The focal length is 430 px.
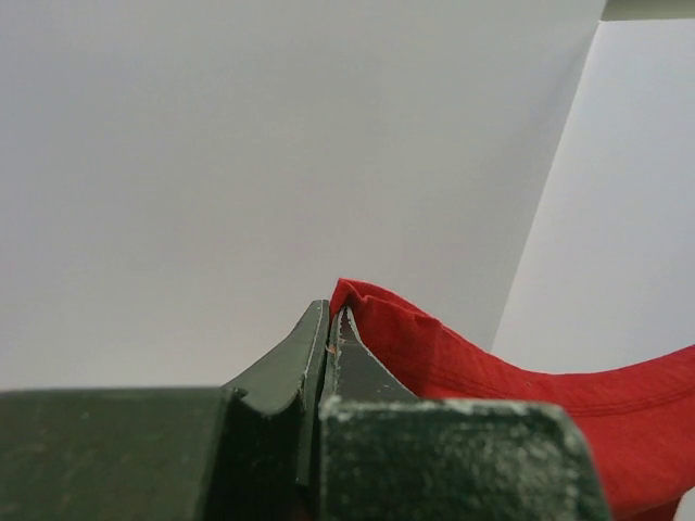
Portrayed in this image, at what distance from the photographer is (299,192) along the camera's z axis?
74.9cm

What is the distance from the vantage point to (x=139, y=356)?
0.762m

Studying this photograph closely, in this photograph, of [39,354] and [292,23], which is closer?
[292,23]

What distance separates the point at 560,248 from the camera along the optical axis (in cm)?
100.3

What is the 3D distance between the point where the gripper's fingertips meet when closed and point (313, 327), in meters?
0.033

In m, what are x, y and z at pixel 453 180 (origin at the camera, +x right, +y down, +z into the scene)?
(0.225, -0.176, 0.888)

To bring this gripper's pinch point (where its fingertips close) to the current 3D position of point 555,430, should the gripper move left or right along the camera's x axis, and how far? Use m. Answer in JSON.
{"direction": "right", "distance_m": 0.021}

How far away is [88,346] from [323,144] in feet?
1.715

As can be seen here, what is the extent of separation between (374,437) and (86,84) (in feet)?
2.178

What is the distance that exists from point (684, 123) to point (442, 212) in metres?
0.457

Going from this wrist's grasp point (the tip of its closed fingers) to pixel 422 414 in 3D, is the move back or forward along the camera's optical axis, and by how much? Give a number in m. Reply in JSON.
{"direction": "back", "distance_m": 0.117}

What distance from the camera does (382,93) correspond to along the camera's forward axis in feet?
2.398

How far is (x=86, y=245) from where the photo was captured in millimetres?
639

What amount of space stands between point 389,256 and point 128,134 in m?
0.532

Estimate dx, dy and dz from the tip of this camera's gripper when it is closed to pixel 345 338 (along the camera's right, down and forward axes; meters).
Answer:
(0.005, 0.001, -0.042)

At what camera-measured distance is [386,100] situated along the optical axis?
73.9cm

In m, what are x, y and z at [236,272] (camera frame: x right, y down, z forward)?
(-0.196, 0.014, 0.767)

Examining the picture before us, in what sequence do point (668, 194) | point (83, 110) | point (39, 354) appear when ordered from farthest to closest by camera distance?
point (668, 194)
point (39, 354)
point (83, 110)

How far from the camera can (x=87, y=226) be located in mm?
626

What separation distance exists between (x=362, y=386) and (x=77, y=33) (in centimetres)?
63.3

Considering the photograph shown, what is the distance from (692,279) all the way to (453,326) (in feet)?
1.663

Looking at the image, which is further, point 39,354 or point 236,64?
point 39,354

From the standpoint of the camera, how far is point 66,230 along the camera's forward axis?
0.618 meters

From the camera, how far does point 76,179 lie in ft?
1.941

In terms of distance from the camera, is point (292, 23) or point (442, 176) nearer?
point (292, 23)

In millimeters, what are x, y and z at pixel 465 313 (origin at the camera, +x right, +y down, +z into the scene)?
(311, 124, 1105)

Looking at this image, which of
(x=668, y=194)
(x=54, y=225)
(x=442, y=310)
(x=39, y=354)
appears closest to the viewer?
(x=54, y=225)
